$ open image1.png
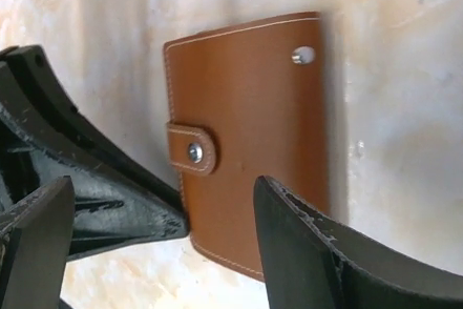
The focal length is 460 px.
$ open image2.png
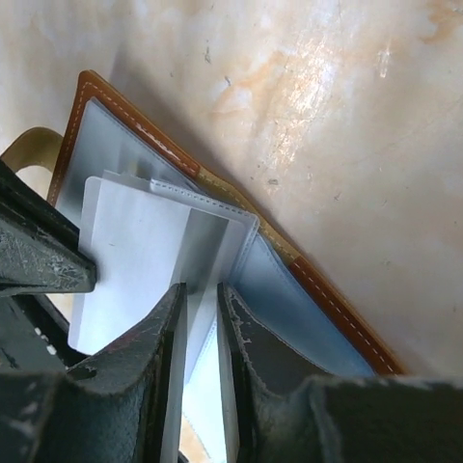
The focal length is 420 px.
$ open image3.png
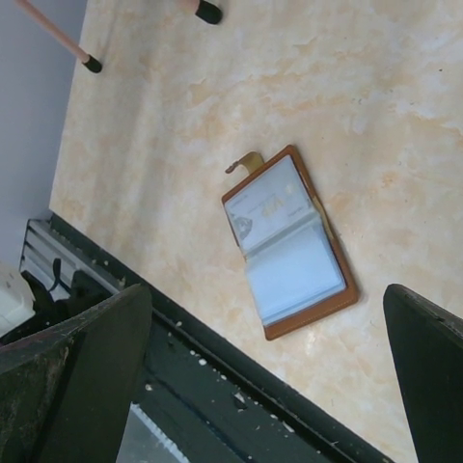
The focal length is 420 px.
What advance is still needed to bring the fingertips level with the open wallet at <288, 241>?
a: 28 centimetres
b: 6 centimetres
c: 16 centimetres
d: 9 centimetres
c
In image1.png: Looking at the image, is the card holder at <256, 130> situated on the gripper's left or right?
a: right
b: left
a
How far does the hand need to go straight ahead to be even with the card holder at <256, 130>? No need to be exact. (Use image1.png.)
3 centimetres
